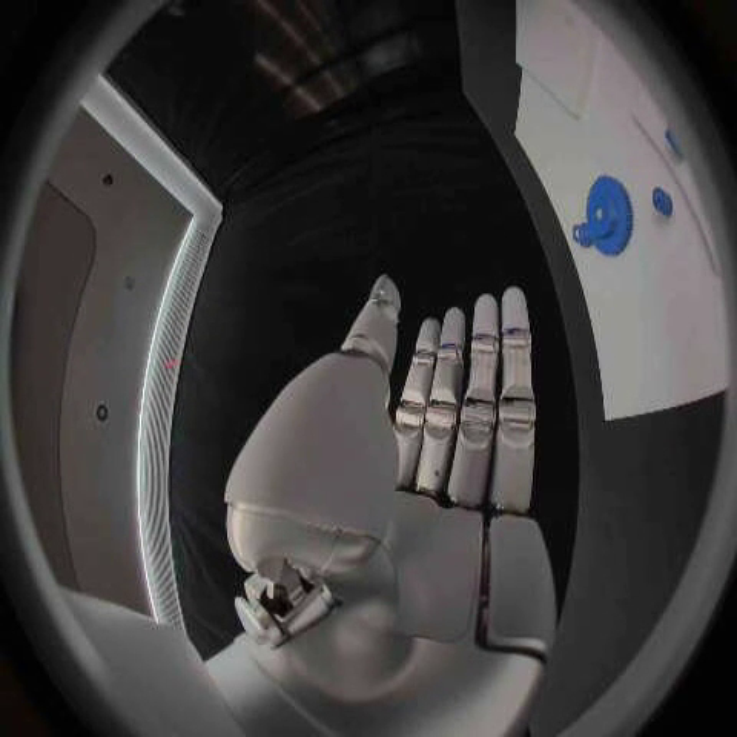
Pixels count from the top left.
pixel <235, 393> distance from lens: 83.7 centimeters
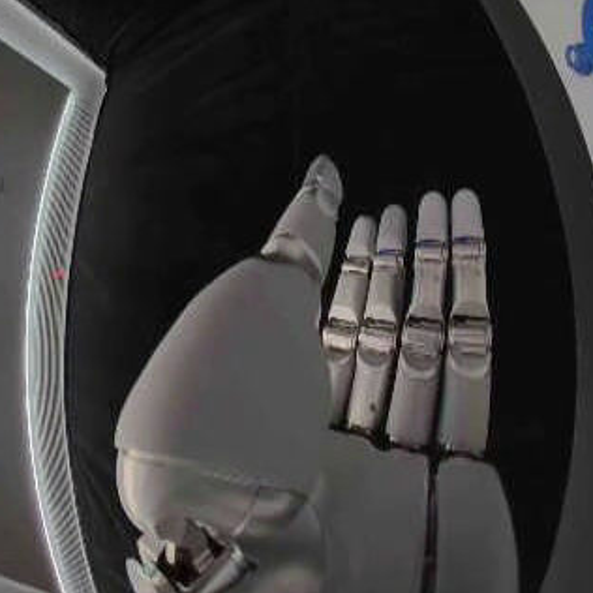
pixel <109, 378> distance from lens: 86.8 centimeters
